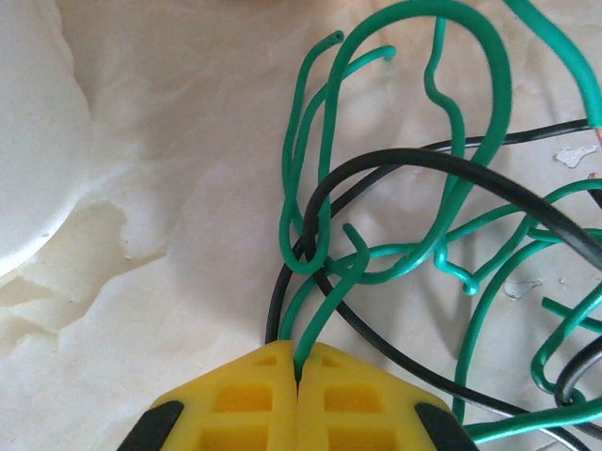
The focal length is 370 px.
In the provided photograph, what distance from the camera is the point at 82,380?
94mm

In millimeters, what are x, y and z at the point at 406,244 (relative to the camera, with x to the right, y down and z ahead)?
(33, 5, 109)

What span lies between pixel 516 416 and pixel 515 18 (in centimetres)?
14.0

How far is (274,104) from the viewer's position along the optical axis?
121mm

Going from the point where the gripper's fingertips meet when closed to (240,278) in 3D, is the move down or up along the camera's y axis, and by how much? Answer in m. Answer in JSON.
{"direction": "up", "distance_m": 0.020}

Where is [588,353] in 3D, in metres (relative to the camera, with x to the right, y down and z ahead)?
(0.066, 0.028, 0.082)

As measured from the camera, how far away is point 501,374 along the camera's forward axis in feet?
0.34

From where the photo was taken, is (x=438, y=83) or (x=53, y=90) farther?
(x=438, y=83)

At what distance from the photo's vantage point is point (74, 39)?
122mm

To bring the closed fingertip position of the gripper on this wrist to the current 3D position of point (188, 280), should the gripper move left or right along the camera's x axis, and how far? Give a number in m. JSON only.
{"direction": "left", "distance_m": 0.030}

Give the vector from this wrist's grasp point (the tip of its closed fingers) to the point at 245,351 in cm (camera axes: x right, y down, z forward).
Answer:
(-1.4, -0.1, 0.5)

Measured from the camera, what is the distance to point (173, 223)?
4.22 inches

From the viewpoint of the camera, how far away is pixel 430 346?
0.339 ft

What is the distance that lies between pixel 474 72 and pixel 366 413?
0.12 metres

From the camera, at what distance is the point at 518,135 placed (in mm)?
124

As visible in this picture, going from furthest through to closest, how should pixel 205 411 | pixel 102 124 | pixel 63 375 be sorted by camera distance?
1. pixel 102 124
2. pixel 63 375
3. pixel 205 411

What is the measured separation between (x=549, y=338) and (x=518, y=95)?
0.273ft

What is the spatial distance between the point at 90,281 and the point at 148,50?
7.8 centimetres

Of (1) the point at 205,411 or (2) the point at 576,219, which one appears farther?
(2) the point at 576,219

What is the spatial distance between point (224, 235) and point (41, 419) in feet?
0.21

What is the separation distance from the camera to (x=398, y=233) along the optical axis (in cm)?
11.2

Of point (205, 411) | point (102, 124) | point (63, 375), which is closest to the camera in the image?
point (205, 411)

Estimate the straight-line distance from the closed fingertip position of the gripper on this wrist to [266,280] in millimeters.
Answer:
24

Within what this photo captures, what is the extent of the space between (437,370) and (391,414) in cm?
4.8

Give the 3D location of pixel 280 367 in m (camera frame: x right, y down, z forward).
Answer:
(-0.003, 0.029, 0.077)

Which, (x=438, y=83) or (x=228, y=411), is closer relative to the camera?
(x=228, y=411)

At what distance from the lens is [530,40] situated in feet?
0.45
